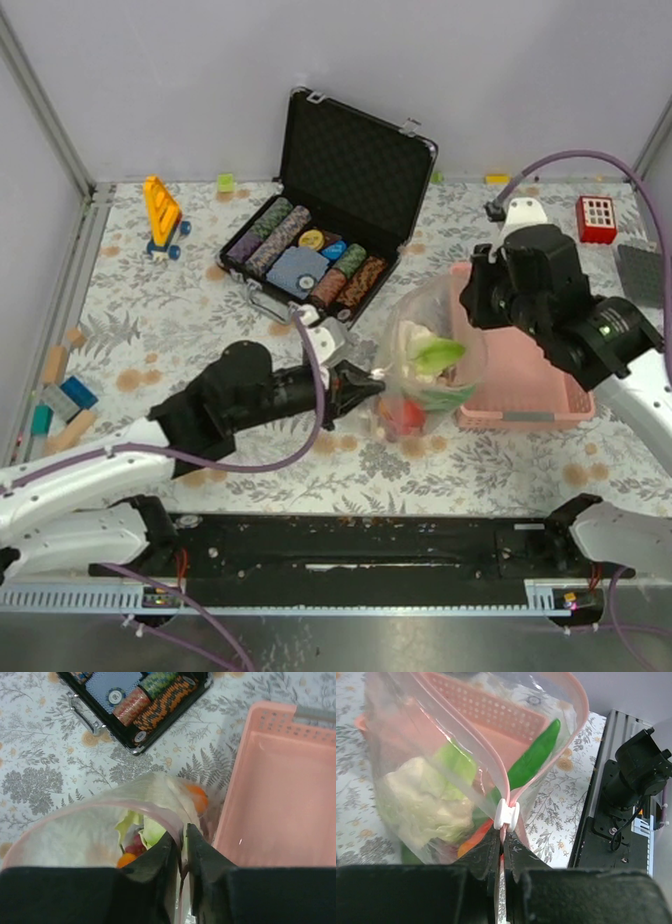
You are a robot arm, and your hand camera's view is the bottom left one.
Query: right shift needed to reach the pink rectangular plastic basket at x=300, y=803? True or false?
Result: true
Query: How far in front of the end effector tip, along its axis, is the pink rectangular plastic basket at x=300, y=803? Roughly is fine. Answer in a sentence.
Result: Counting only the direction the gripper points, the pink rectangular plastic basket at x=300, y=803 is ahead of the jaw tips by 0.16 metres.
